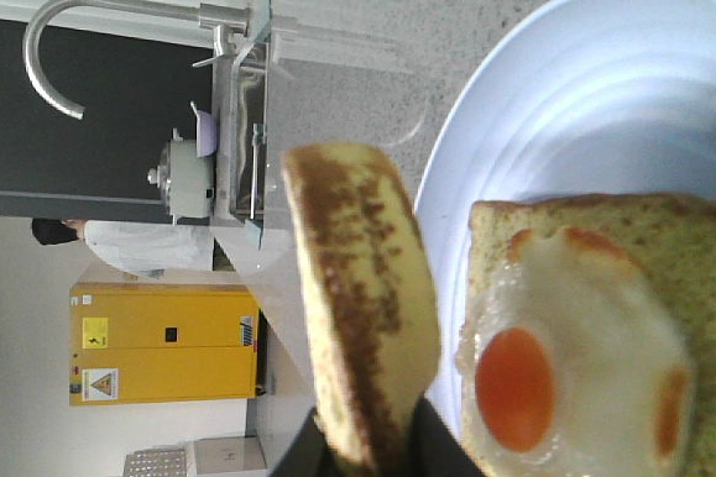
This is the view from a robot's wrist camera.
**Question:** In the end effector frame, what up/down move lines me up with the bread at 362,265? Roughly is fine. Reply in plain English.
**Answer:** From the hand camera's perspective, the bread at 362,265 is offset from the gripper centerline by 41 millimeters up.

**Question:** Is the bread at 362,265 left or right of the gripper, and by how much? Roughly is fine. Reply in plain English.
**Answer:** Relative to the jaws, the side-to-side position of the bread at 362,265 is 3 millimeters left.

